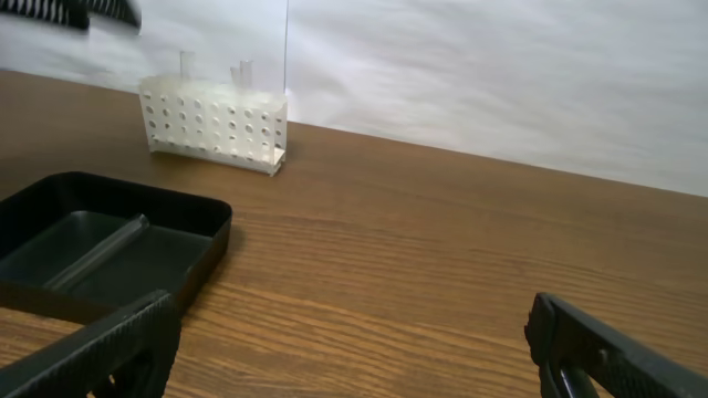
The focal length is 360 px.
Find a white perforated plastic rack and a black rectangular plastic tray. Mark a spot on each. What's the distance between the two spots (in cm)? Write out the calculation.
White perforated plastic rack: pixel (215, 122), depth: about 46.3 cm
Black rectangular plastic tray: pixel (64, 216), depth: about 35.8 cm
Difference across the image: about 16.1 cm
Depth difference = 46.3 - 35.8 = 10.5 cm
Straight-line distance = sqrt(difference across the image^2 + depth difference^2) = sqrt(16.1^2 + 10.5^2) = 19.2 cm
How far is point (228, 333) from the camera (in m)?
0.282
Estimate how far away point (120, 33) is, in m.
0.601
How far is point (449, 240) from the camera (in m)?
0.420
